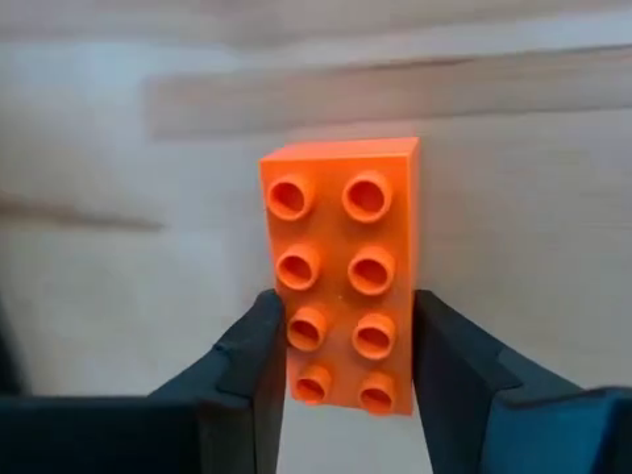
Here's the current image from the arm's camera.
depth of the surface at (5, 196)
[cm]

Roughly 13.7 centimetres.

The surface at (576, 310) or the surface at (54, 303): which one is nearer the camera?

The surface at (576, 310) is nearer.

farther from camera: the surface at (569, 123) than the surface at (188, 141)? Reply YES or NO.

NO

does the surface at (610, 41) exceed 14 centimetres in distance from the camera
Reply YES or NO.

NO

